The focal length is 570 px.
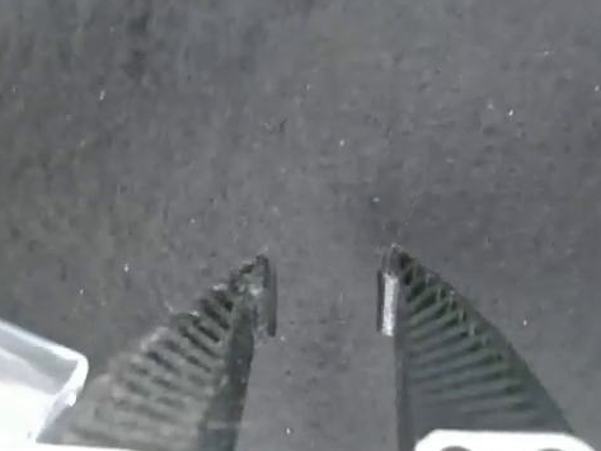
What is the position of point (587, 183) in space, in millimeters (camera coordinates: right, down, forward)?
(75, -11, 146)

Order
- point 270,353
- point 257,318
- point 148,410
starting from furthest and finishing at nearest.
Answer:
point 270,353 > point 257,318 > point 148,410

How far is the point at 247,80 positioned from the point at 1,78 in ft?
0.20

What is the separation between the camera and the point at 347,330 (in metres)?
0.16

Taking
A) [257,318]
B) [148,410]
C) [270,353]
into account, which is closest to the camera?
[148,410]

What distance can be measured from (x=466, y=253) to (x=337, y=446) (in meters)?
0.07

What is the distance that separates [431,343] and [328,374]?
0.07 metres

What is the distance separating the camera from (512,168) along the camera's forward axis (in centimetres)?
14.5

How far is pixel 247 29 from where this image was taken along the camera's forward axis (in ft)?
0.46

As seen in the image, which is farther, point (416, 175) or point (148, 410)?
point (416, 175)

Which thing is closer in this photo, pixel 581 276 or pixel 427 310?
pixel 427 310

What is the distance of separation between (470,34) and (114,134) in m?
0.09

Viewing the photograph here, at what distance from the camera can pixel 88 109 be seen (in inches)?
5.77

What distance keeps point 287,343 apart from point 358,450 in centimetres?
4.0

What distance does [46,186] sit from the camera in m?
0.15

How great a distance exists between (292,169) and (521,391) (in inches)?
3.17

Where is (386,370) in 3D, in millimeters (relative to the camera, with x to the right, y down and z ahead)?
(24, 41, 162)

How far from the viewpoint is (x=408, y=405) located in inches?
3.59

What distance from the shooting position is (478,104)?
142 mm

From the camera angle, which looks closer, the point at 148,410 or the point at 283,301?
the point at 148,410

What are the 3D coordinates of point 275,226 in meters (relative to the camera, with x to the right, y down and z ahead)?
(-0.007, 0.000, 0.152)

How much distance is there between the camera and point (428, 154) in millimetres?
145

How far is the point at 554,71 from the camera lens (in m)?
0.14
